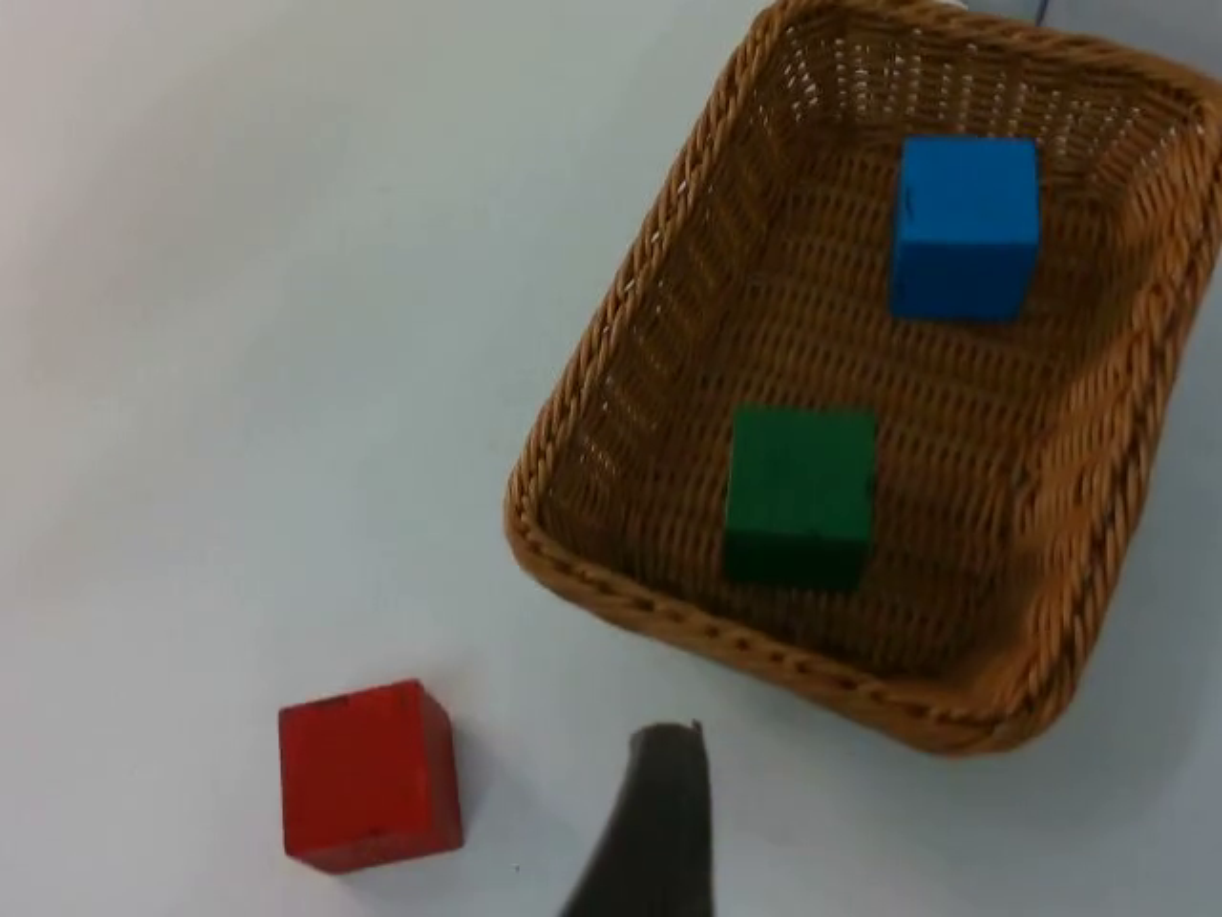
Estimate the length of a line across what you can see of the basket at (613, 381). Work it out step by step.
True size ≈ 19.8 cm
Edge pixels: (637, 237), (1156, 450)
Size in pixels = √((1156 - 637)² + (450 - 237)²) = 561 px
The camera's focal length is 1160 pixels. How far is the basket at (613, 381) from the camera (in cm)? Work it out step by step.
Depth = focal length × true size / size in pixels = 1160 × 19.8 / 561 = 40.9 cm
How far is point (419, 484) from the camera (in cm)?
48.3
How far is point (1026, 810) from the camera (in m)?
0.402
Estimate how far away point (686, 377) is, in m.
0.474
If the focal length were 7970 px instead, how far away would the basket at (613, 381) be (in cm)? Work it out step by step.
Depth = focal length × true size / size in pixels = 7970 × 19.8 / 561 = 281.3 cm
